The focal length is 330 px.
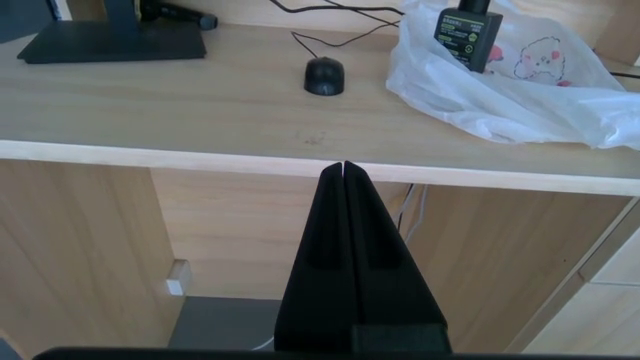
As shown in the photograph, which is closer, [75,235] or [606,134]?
[606,134]

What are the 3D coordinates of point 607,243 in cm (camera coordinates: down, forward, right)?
(6.0, 36.6, 33.1)

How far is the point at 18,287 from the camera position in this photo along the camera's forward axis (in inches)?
19.44

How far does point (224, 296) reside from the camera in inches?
48.35

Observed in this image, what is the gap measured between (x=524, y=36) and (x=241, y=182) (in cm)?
68.6

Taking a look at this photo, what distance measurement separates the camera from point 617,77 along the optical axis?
55.3cm

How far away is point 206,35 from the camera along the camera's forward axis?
1.896 ft

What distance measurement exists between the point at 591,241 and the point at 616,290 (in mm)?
94

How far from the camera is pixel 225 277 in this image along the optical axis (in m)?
1.166

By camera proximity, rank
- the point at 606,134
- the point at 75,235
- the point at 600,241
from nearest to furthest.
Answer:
1. the point at 606,134
2. the point at 600,241
3. the point at 75,235

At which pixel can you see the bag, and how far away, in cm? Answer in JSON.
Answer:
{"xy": [520, 90], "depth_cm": 29.9}

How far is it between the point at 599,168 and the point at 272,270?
980mm

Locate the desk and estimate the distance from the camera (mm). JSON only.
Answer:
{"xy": [150, 110], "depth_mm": 353}

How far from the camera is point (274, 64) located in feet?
1.589

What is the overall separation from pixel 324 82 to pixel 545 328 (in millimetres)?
453

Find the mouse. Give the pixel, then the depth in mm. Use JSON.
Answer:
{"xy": [324, 76], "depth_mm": 405}

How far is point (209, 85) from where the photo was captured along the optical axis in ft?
1.355

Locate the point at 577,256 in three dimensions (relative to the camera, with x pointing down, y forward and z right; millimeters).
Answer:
(81, 397, 322)

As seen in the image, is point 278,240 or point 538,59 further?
point 278,240

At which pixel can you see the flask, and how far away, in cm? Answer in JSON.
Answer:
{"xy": [465, 29], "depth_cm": 37.0}

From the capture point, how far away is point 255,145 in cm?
30.7
